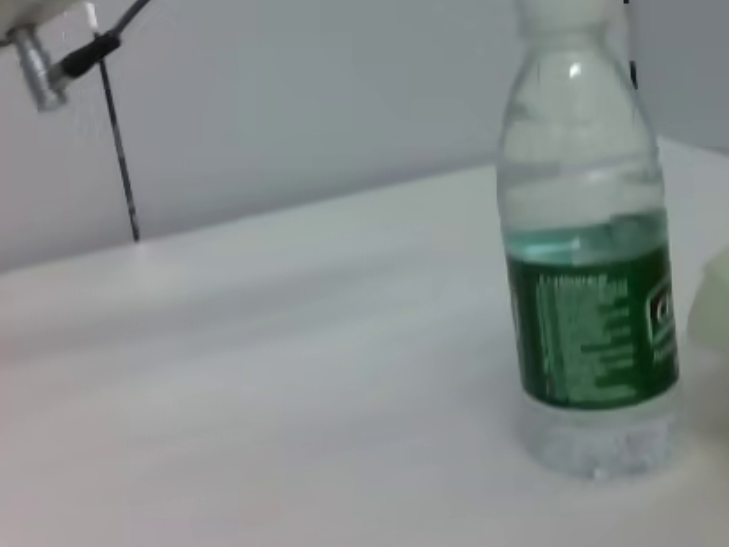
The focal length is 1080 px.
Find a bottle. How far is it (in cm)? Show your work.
Position in the image: (579, 170)
Edge pixels: (503, 233), (665, 218)
Apparent span = sqrt((665 - 503)**2 + (233 - 218)**2) = 163 px
Physical span ~ 5.6 cm
Depth = focal length * physical span / apparent span = 1080 * 5.6 / 163 = 37.1 cm
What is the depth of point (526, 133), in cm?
37.2
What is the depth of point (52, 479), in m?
0.439
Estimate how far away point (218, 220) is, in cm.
78.0
